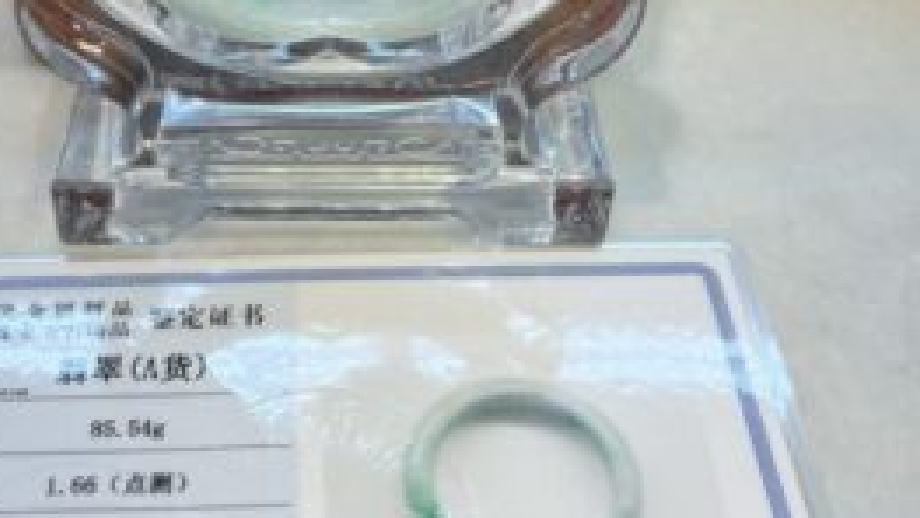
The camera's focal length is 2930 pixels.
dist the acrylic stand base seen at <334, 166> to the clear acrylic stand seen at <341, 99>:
0.9cm
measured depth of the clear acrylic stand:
35.8cm
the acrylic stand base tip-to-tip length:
6.7cm
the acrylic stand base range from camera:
36.0cm
